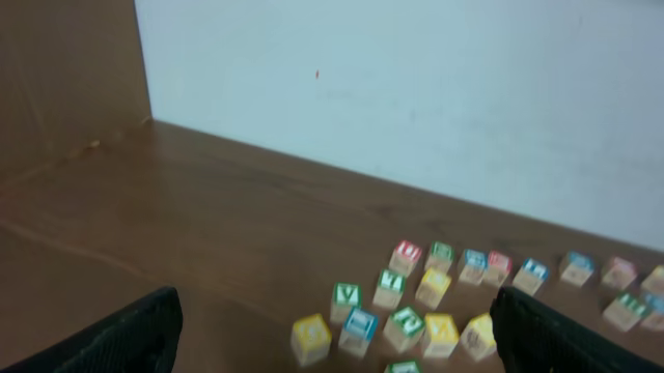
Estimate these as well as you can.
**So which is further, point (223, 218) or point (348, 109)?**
Point (348, 109) is farther.

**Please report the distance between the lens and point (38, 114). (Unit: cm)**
Approximately 50.4 centimetres.

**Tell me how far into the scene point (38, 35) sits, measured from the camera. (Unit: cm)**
The depth is 48.0 centimetres.

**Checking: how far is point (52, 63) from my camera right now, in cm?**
Point (52, 63) sits about 50.3 centimetres away.

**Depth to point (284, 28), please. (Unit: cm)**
Estimated at 56.2 centimetres.

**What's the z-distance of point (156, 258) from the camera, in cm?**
Close to 41.4 centimetres.

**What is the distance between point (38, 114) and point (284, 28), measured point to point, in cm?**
About 40.0 centimetres.

